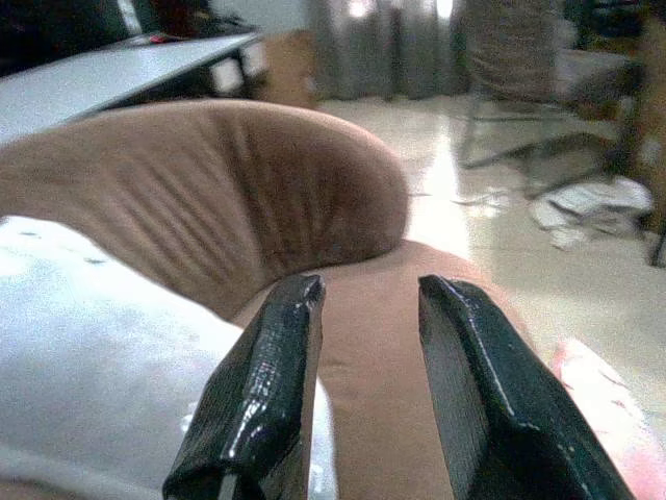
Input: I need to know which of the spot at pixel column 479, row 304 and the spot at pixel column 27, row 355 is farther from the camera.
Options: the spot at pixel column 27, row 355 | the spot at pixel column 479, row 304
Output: the spot at pixel column 27, row 355
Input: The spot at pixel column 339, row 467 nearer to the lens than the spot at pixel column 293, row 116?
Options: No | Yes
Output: Yes
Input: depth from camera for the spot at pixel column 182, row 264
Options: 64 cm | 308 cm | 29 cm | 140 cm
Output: 64 cm
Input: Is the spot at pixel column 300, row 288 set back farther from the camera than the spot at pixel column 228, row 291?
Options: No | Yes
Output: No
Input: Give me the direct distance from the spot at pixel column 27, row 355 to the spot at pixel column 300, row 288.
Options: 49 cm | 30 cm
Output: 30 cm
